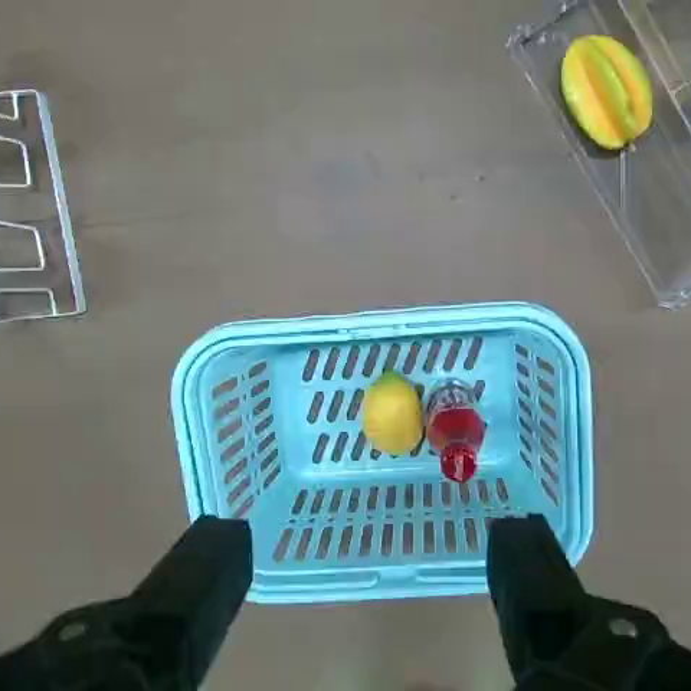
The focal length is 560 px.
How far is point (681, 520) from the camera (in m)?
0.624
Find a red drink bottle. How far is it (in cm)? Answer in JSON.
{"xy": [452, 431], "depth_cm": 46.0}
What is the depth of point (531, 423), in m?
0.537
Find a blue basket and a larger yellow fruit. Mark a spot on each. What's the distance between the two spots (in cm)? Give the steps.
Blue basket: pixel (563, 432), depth ≈ 44.3 cm
Larger yellow fruit: pixel (606, 89), depth ≈ 49.0 cm
Difference across the image ≈ 30.1 cm
Depth difference = 49.0 - 44.3 = 4.7 cm
Total distance = √(difference across the image² + depth difference²) = √(30.1² + 4.7²) = 30.5 cm
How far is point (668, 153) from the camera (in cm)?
55.6
